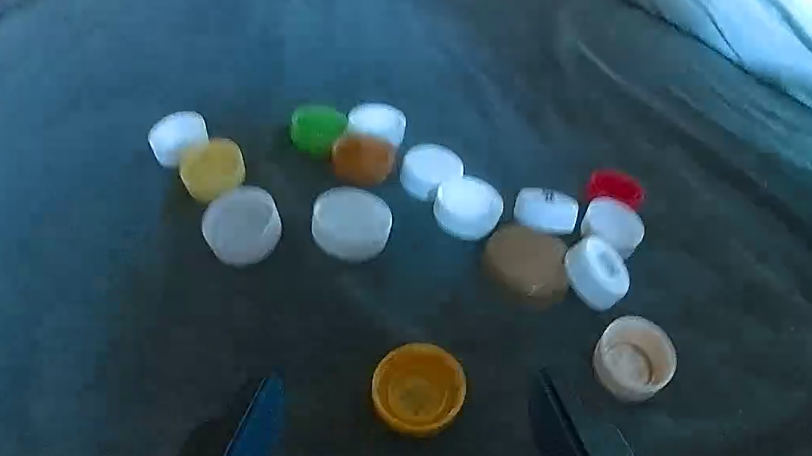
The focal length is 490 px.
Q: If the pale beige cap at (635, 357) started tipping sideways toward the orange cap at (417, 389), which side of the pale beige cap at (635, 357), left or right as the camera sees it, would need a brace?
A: Left
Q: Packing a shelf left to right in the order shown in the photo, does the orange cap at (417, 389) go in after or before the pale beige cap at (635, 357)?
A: Before
